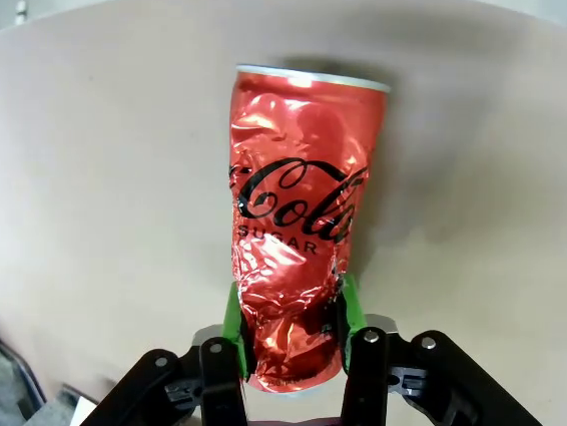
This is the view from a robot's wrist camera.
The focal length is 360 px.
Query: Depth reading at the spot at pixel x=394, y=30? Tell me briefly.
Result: 12.7 cm from the camera.
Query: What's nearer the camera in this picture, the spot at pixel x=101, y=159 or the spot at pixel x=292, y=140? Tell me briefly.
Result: Closer: the spot at pixel x=292, y=140
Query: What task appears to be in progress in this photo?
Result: The gripper appears to be grasping a crumpled drink can, possibly in order to pick it up or move it.
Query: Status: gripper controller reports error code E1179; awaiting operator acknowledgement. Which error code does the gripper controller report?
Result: The gripper controller reports error code E1179.
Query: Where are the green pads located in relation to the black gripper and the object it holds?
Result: The green pads are on the inner sides of the black gripper's jaws, on either side of the held object.
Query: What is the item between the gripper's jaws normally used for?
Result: It is a beverage can, which is normally used to hold a soft drink.
